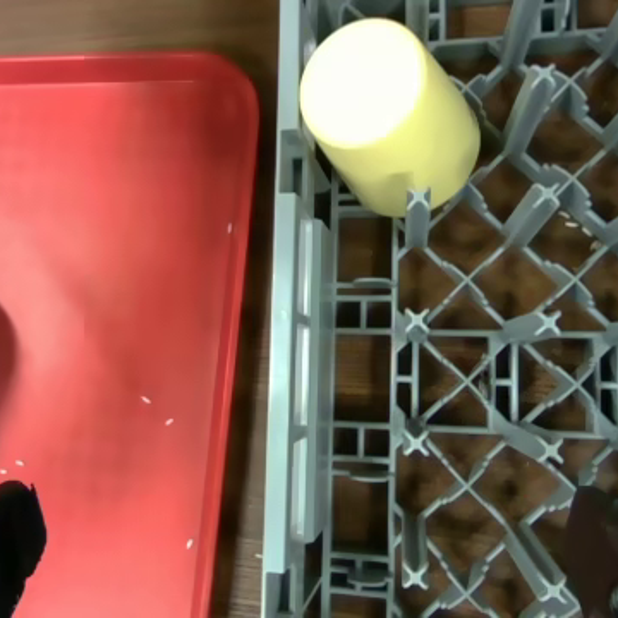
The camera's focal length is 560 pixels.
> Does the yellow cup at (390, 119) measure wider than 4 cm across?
Yes
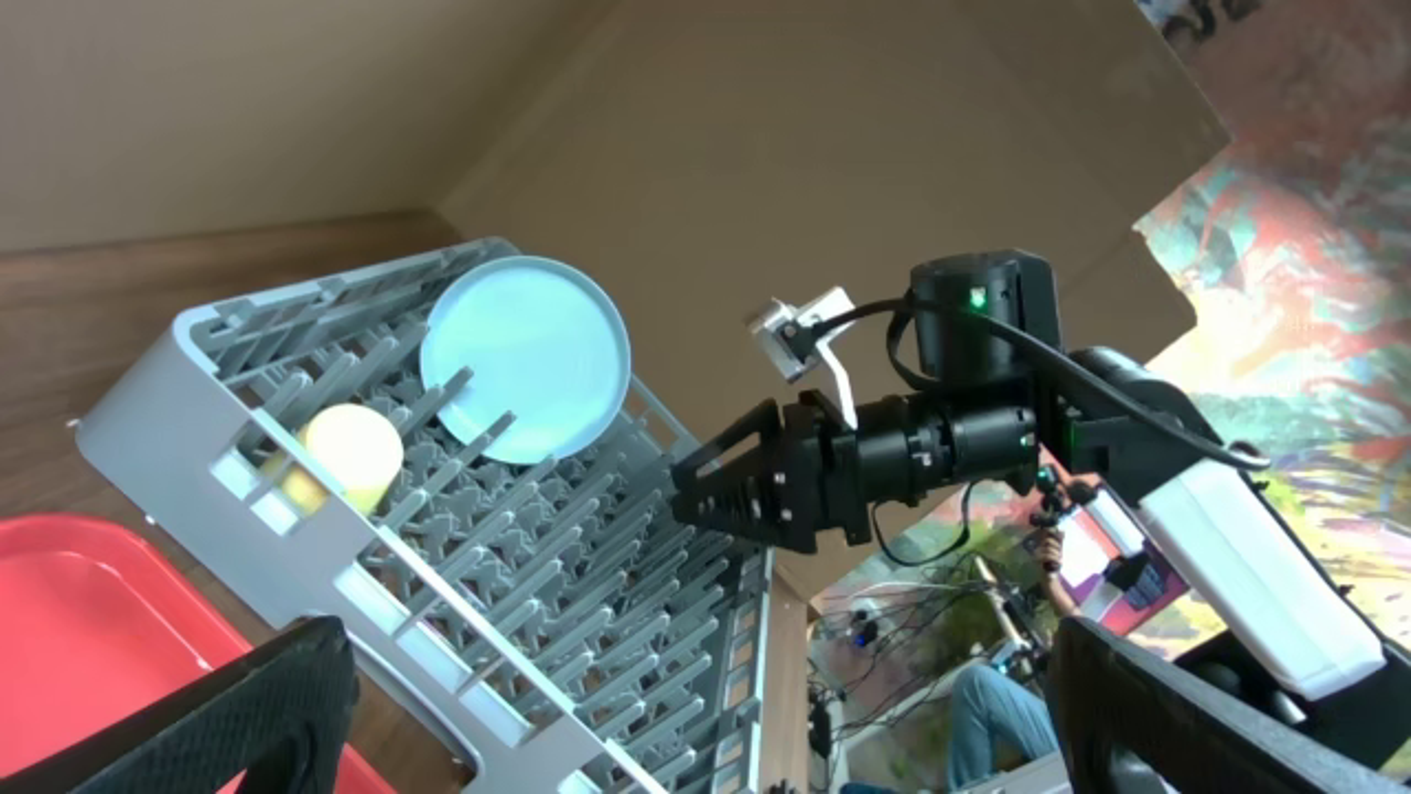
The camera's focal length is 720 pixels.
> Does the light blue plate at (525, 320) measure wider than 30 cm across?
No
